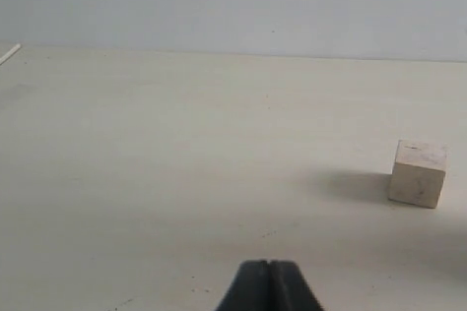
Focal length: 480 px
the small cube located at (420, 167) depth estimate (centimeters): 39
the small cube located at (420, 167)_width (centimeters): 4
